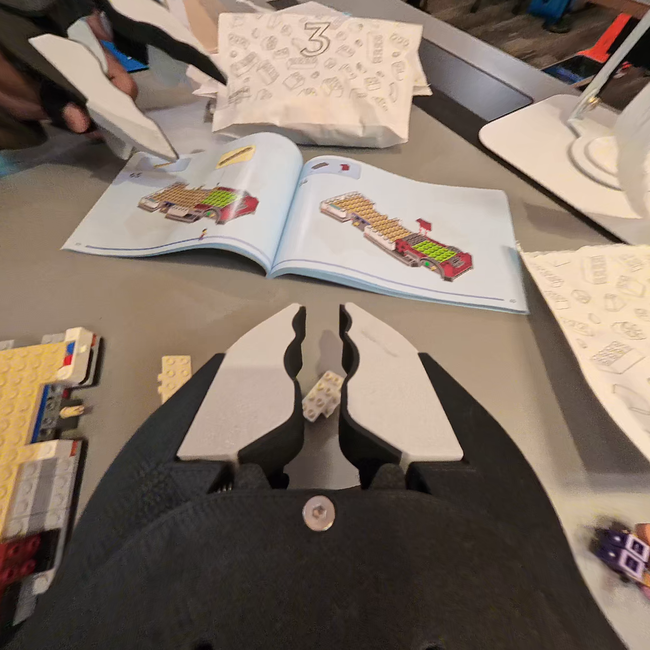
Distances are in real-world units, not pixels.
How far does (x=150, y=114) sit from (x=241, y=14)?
139 mm

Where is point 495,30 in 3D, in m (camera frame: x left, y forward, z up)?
(-1.515, 2.429, 2.622)

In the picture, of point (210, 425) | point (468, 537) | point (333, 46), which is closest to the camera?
point (468, 537)

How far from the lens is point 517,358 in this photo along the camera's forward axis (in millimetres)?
182

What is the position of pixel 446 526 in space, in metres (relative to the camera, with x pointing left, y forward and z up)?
(-0.021, 0.048, -0.036)

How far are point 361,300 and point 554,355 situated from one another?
0.135 m

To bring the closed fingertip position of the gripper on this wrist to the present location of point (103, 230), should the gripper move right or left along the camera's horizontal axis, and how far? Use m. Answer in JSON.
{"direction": "left", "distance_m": 0.183}

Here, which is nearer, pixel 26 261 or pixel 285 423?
pixel 285 423

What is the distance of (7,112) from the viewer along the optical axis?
0.740 ft

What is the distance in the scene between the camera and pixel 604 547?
0.134 meters

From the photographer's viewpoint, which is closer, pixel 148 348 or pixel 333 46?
pixel 148 348

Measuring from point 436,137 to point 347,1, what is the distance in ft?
1.248

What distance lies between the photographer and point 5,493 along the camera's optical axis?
5.01 inches

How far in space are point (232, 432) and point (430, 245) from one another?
0.679 feet

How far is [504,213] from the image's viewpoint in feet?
0.780

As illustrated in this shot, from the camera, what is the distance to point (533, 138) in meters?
0.283

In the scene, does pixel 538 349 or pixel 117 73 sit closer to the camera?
pixel 538 349

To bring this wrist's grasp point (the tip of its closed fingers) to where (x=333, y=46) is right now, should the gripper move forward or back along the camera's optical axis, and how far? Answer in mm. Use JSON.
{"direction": "forward", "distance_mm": 109}

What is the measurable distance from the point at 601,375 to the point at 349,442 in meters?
0.170

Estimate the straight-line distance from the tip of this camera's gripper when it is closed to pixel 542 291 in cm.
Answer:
15.9

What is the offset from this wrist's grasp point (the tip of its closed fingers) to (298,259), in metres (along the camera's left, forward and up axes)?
(0.018, 0.049, 0.038)

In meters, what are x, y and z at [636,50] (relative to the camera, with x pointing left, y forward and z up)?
(-1.139, 0.997, 1.004)

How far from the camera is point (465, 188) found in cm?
25.1

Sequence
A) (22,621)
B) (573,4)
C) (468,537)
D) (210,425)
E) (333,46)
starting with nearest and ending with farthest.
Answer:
(468,537), (210,425), (22,621), (333,46), (573,4)

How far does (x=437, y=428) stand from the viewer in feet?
0.227

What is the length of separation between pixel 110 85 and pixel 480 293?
0.984ft

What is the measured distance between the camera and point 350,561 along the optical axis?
0.044 meters
